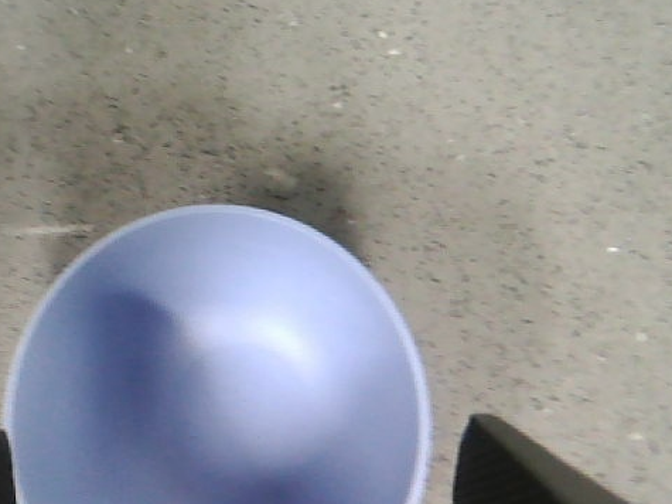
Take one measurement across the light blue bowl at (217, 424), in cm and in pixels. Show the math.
True size ≈ 14.9 cm
Opposite edges: (7, 422), (429, 422)
Size in the image = 429 − 7 = 422 px
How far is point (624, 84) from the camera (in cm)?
31.2
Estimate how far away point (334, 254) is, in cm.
24.5
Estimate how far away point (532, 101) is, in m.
0.32
